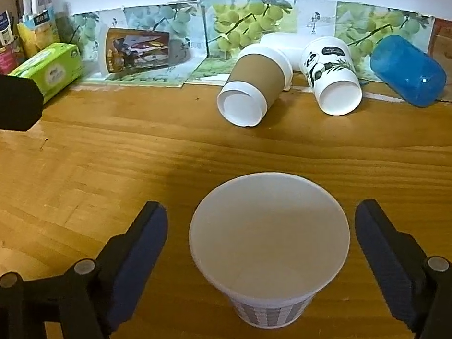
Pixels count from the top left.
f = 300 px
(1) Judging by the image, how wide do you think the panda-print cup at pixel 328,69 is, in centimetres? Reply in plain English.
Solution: The span of the panda-print cup at pixel 328,69 from edge to edge is 5.7 centimetres.
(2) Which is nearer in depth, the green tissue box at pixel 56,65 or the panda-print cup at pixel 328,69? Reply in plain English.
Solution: Of the two, the green tissue box at pixel 56,65 and the panda-print cup at pixel 328,69, the one nearest the camera is the panda-print cup.
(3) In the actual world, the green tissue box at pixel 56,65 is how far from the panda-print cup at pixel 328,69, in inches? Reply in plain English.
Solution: Measured point to point, the green tissue box at pixel 56,65 and the panda-print cup at pixel 328,69 are 16.3 inches apart.
